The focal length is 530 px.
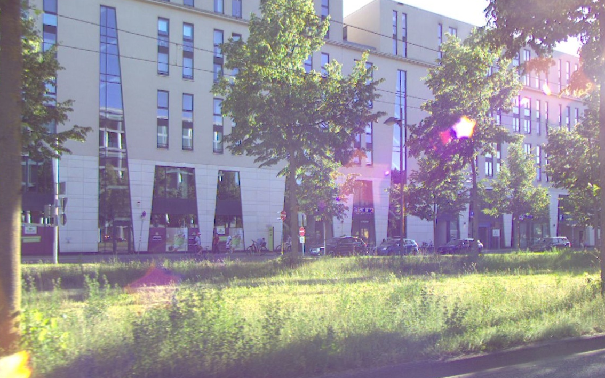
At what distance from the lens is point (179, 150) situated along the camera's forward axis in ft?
141

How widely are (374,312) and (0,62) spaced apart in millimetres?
4986

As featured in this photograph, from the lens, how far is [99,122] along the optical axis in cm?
4295

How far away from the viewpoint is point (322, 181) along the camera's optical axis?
33.8m

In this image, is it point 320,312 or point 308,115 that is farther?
point 308,115

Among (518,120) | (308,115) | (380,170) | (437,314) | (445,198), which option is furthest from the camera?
(518,120)

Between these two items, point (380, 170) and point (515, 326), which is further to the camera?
point (380, 170)

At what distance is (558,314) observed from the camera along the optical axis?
24.5 feet

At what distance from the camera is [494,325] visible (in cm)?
629

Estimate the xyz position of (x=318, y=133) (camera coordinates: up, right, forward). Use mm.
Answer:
(1970, 564, 19701)

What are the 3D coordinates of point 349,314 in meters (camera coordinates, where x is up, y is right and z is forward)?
(-1.64, 0.63, 7.04)

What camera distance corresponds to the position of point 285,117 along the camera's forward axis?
19508 millimetres

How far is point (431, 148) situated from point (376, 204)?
3051 cm

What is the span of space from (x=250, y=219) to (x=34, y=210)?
1731 centimetres

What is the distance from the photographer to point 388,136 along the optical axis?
55.7 metres

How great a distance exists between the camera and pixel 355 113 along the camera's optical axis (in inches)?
791

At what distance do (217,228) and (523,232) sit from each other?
4211 cm

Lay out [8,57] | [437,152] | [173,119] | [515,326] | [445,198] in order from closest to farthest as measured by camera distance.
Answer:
[8,57]
[515,326]
[437,152]
[445,198]
[173,119]

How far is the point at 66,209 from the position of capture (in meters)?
38.0

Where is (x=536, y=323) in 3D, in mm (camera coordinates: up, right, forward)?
(-1671, 2999, 6772)

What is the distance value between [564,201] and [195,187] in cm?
3398

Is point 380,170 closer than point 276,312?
No

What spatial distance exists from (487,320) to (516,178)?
40.8 metres
